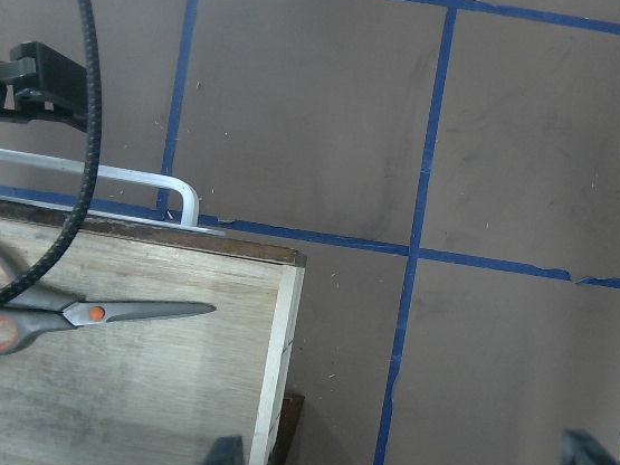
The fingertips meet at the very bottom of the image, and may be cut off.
How far should the end effector advance along its axis to be level with the scissors at (40, 310)? Answer in a sentence. Projected onto the approach axis, the distance from the fingertips to the scissors at (40, 310) comes to 203 millimeters.
Where does the scissors at (40, 310) sit, left or right, with respect to the gripper? Answer in a sentence. To center on the scissors at (40, 310), the arm must translate left.
